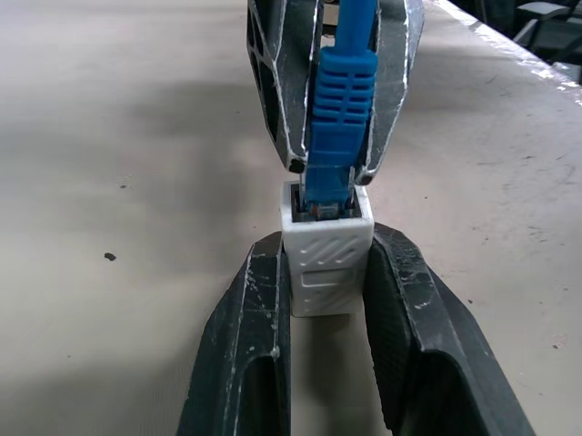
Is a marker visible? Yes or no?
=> no
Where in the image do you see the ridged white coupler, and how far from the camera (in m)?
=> (326, 263), 0.085 metres
